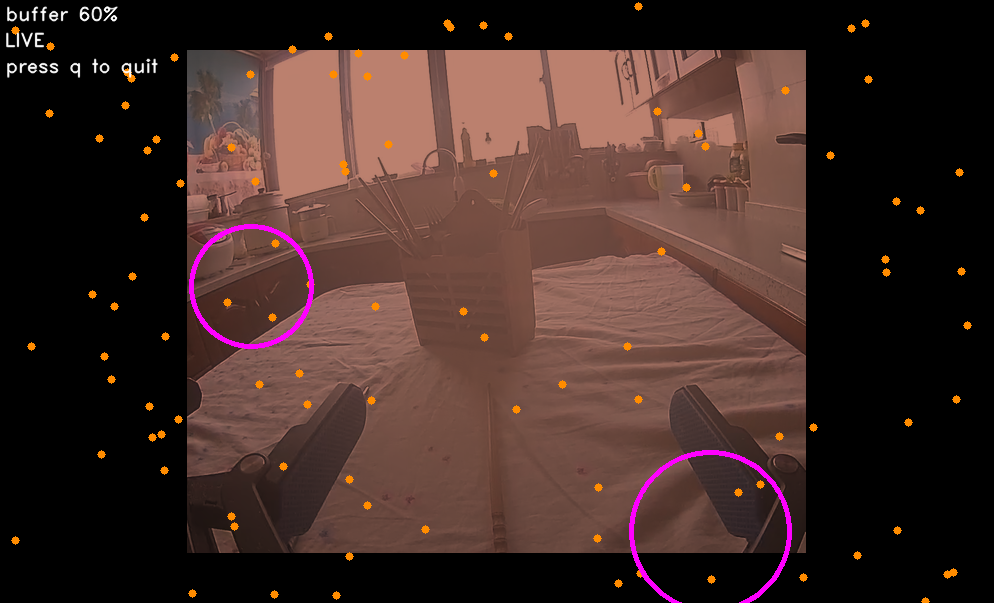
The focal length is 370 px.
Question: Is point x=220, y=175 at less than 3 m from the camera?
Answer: yes

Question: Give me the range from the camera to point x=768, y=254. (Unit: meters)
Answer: 0.417 m

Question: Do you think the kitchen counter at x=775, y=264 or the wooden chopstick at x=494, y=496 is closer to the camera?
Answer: the wooden chopstick

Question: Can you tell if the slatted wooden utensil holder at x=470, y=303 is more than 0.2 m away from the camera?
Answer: yes

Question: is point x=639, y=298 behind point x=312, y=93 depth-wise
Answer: no

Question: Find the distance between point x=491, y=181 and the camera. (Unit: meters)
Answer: 1.814 m

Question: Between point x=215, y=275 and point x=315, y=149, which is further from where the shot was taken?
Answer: point x=315, y=149

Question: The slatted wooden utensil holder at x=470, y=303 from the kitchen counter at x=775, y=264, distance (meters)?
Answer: 0.389 m

